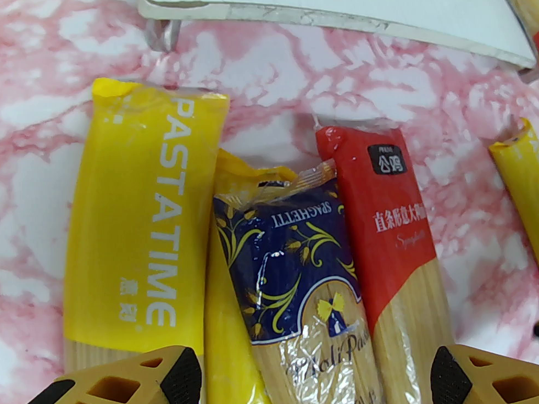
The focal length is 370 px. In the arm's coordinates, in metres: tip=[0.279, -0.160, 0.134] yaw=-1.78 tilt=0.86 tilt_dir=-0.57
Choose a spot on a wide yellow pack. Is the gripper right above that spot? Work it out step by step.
Wide yellow pack: at (131, 231)
Spot straight below the gripper: (217, 326)
Offset right in the image ≈ -0.049 m
Offset up in the image ≈ 0.047 m
Image right, in the arm's axes = (cos(yaw), sin(yaw)) = (cos(-1.78), sin(-1.78)) = (-0.208, -0.978)
Image up, in the arm's axes = (-sin(yaw), cos(yaw)) = (0.978, -0.208)
Move = offset right × image right + offset up × image up = -0.049 × (-0.208, -0.978) + 0.047 × (0.978, -0.208) = (0.056, 0.038) m
Goal = tip + move = (0.279, -0.160) + (0.056, 0.038) = (0.335, -0.122) m
Distance to move = √(0.056² + 0.038²) = 0.068 m
Lined up (within 0.02 m)? 0.068 ≥ 0.02, so no
